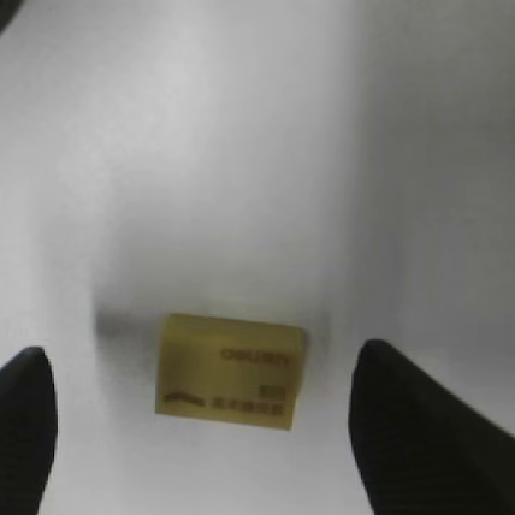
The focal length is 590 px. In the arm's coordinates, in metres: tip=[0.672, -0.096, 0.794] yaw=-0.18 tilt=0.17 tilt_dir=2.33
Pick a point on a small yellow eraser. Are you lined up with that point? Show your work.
Small yellow eraser: at (228, 370)
Going straight down, the gripper lands at: (210, 369)
Error right in the picture ≈ 0.004 m
Error up in the picture ≈ 0.000 m
Picture right, in the arm's axes = (cos(yaw), sin(yaw)) = (cos(-0.18), sin(-0.18)) = (0.984, -0.179)
Picture up, in the arm's axes = (-sin(yaw), cos(yaw)) = (0.179, 0.984)
Move = error right × picture right + error up × picture up = 0.004 × (0.984, -0.179) + 0.000 × (0.179, 0.984) = (0.004, -0.001) m
Target = tip + move = (0.672, -0.096) + (0.004, -0.001) = (0.676, -0.097) m
Length of the move = √(0.004² + (-0.001)²) = 0.004 m
Lined up (within 0.02 m)? 0.004 < 0.02, so yes
